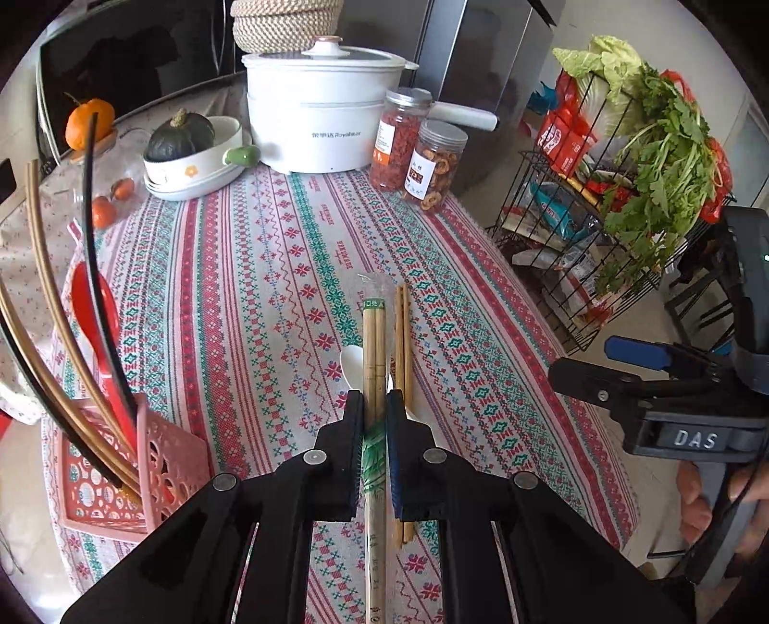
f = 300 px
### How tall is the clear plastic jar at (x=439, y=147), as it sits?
It stands 11.9cm high.

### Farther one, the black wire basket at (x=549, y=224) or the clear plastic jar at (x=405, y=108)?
It's the black wire basket.

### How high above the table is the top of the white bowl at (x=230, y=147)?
It reaches 7.8cm.

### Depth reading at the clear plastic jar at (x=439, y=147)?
About 29.1cm from the camera.

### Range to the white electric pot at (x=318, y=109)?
Somewhere near 28.6cm.

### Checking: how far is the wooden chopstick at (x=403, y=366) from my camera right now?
25.2cm from the camera.

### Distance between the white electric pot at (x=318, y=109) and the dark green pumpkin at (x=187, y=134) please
Best guess: 17.8cm.

